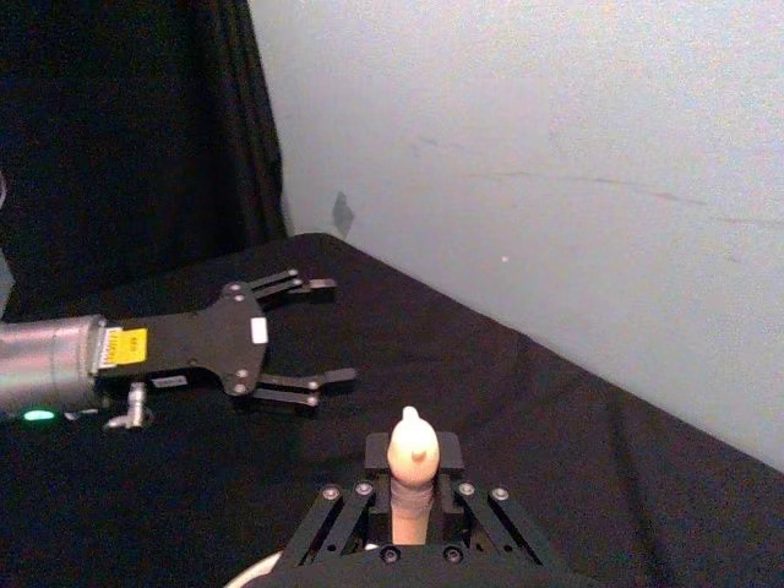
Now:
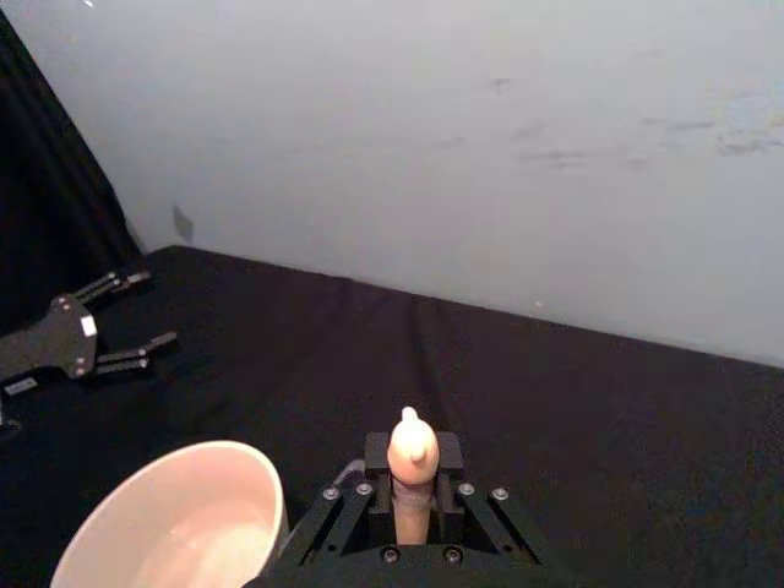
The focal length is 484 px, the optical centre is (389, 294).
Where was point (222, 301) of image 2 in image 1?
[370, 316]
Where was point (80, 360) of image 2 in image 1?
[241, 373]
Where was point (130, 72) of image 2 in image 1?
[346, 45]
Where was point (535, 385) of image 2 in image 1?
out of view
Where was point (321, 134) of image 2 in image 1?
[565, 164]
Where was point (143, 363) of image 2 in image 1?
[312, 400]
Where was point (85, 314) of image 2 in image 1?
[257, 313]
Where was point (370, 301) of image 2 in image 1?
[555, 377]
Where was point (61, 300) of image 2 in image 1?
[235, 288]
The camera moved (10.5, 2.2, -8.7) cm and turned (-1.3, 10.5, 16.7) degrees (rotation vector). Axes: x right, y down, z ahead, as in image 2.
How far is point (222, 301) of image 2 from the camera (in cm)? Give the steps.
Match in image 1: (370, 316)
Lens distortion: small
Without the rotation = (370, 316) rotated by (1.3, -10.5, -16.7) degrees = (287, 323)
Disparity in x = 287 - 222 = 65 px
Pixels from centre = 287 - 389 = -102 px
Depth = (focal length * move right - pixels from centre * move ahead) / disparity = (484 * 10.5 - (-102) * (-8.7)) / 65 = (5082 - 887.4) / 65 = 4194.6 / 65 = 64.5 cm
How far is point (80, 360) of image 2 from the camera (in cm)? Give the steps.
Match in image 1: (241, 373)
Lens distortion: small
Without the rotation = (241, 373) rotated by (1.3, -10.5, -16.7) degrees = (170, 422)
Disparity in x = 170 - 80 = 90 px
Pixels from centre = 170 - 389 = -219 px
Depth = (focal length * move right - pixels from centre * move ahead) / disparity = (484 * 10.5 - (-219) * (-8.7)) / 90 = (5082 - 1905.3) / 90 = 3176.7 / 90 = 35.3 cm
